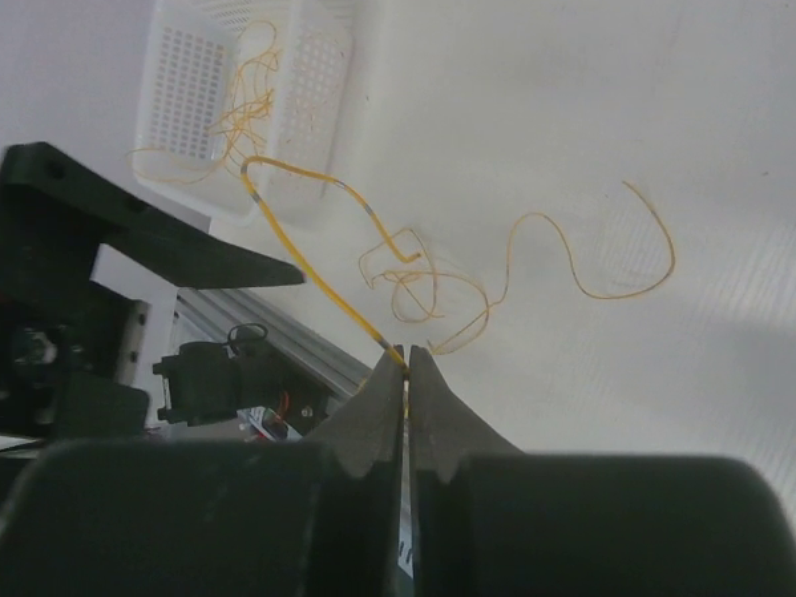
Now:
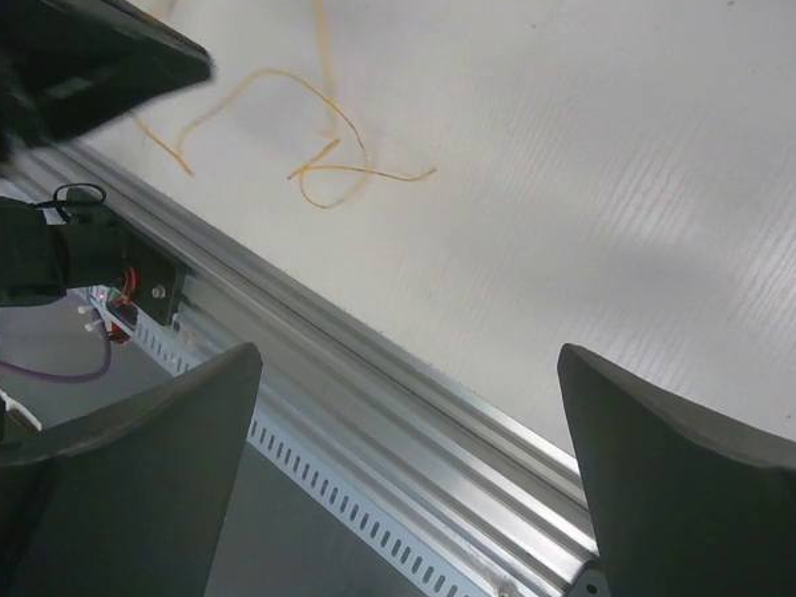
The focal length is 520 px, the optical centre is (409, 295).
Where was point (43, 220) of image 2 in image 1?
[226, 356]
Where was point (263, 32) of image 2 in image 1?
[393, 206]
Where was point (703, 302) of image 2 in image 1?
[785, 416]
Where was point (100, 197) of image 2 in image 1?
[262, 334]
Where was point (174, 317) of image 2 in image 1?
[318, 432]
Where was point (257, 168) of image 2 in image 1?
[388, 308]
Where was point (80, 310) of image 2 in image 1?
[241, 427]
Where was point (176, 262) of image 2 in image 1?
[322, 387]
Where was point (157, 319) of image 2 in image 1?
[302, 434]
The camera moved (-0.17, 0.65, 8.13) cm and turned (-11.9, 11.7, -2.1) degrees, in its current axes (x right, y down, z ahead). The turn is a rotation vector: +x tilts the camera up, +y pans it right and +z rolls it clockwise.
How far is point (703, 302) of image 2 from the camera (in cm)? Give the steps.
In image 1: (785, 416)
Lens distortion: small
Corrected for the turn = (785, 416) rotated by (11.9, -11.7, 2.1) degrees = (633, 309)
Parallax in x = 633 - 703 = -70 px
Pixels from centre = 633 - 409 = 224 px
Depth = (focal length * move right - pixels from centre * move ahead) / parallax = (520 * (-0.17) - 224 * 8.13) / (-70) = (-88.4 - 1821.12) / (-70) = -1909.52 / (-70) = 27.3 cm
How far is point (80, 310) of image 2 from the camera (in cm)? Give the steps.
In image 1: (241, 427)
Lens distortion: small
Corrected for the turn = (241, 427) rotated by (11.9, -11.7, 2.1) degrees = (118, 314)
Parallax in x = 118 - 80 = 38 px
Pixels from centre = 118 - 409 = -291 px
Depth = (focal length * move right - pixels from centre * move ahead) / parallax = (520 * (-0.17) - (-291) * 8.13) / 38 = (-88.4 - (-2365.83)) / 38 = 2277.43 / 38 = 59.9 cm
